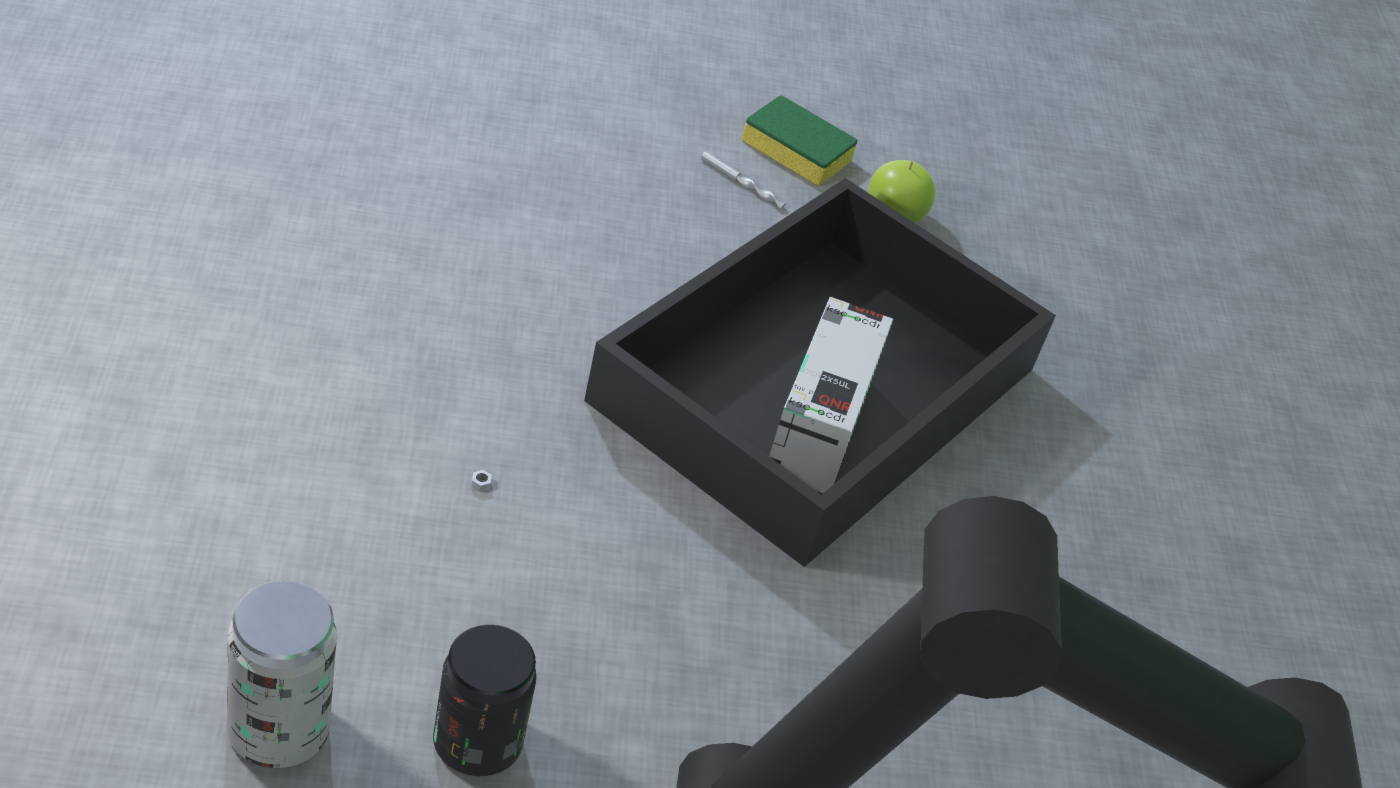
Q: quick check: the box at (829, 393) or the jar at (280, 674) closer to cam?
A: I'd say the jar.
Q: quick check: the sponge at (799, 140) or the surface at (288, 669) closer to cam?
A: I'd say the surface at (288, 669).
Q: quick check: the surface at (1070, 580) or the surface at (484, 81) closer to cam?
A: I'd say the surface at (1070, 580).
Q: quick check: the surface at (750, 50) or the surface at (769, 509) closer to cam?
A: I'd say the surface at (769, 509).
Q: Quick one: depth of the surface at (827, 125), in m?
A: 2.02 meters or so.
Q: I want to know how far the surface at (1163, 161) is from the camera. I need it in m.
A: Roughly 2.14 meters.
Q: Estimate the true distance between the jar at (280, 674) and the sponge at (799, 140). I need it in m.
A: approx 0.93 meters
